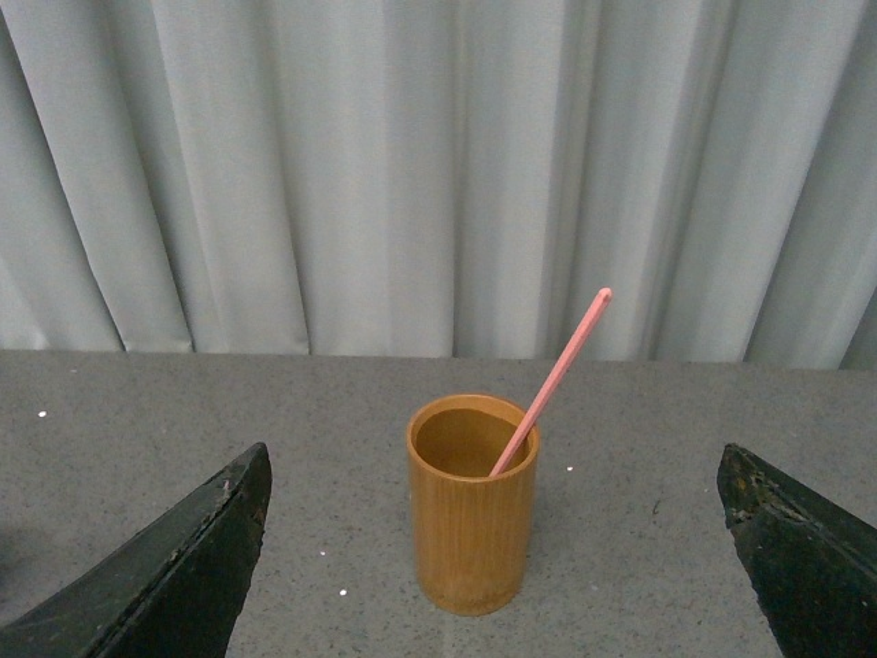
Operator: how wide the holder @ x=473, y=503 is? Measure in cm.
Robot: 7.4 cm
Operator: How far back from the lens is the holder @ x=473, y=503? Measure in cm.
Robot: 31.5 cm
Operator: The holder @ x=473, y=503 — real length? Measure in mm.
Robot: 148 mm
